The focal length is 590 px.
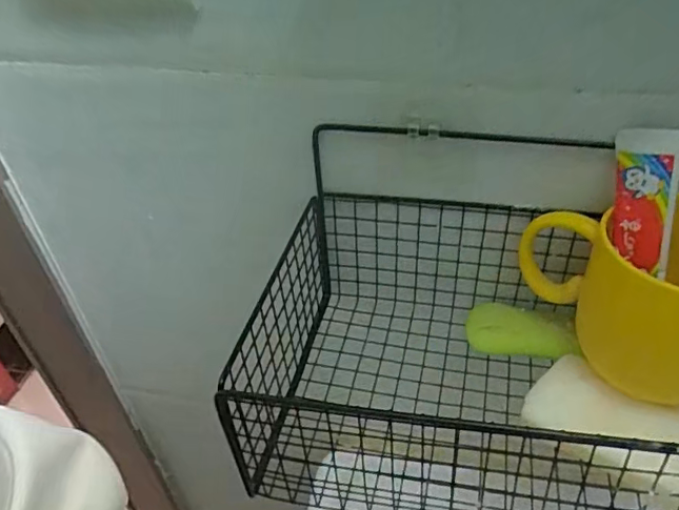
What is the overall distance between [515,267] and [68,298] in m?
0.34

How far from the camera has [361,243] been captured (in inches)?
14.81

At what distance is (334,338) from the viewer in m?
0.38

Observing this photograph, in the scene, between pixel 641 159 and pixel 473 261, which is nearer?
pixel 641 159

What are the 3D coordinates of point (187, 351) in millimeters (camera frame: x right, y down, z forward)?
(-128, 82, 501)

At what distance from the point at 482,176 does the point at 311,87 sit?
0.361 ft

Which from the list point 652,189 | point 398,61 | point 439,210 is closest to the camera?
point 652,189

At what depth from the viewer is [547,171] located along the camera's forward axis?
0.32 meters

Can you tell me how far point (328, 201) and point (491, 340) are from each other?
5.20 inches

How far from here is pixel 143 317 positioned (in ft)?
1.57

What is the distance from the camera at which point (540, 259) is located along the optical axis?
0.35m

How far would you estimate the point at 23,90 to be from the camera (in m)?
0.36

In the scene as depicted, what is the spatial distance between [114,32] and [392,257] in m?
0.20

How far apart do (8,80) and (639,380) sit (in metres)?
0.39

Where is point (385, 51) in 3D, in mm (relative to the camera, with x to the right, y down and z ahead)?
(23, -100, 292)

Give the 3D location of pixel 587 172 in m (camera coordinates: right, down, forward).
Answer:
(0.135, -0.045, 0.314)

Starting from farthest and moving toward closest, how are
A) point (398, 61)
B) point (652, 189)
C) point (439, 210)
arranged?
point (439, 210)
point (398, 61)
point (652, 189)

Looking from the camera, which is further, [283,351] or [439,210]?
[439,210]

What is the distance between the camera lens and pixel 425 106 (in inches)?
12.46

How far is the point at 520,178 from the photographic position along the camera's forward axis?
32.6cm

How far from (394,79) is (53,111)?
0.671 ft

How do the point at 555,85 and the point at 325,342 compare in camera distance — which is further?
the point at 325,342

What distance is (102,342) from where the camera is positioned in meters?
0.50
